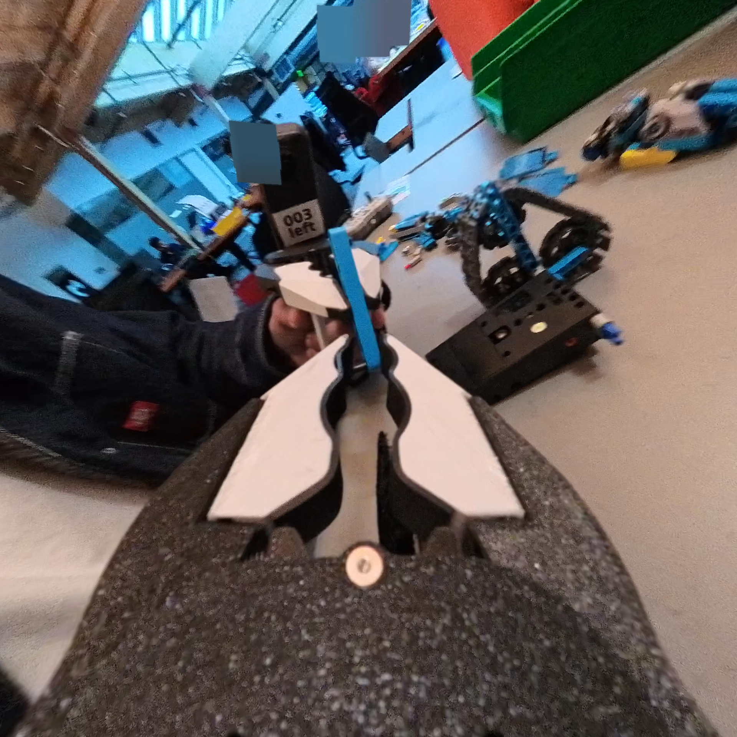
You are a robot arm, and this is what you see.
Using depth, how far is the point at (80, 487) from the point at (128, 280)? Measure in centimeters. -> 202.7
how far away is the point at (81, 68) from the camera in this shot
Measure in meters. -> 3.879
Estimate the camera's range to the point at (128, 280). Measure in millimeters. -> 1825
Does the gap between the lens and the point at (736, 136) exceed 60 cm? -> No.
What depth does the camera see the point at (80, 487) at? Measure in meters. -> 0.281
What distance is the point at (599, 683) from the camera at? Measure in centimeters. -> 4.0
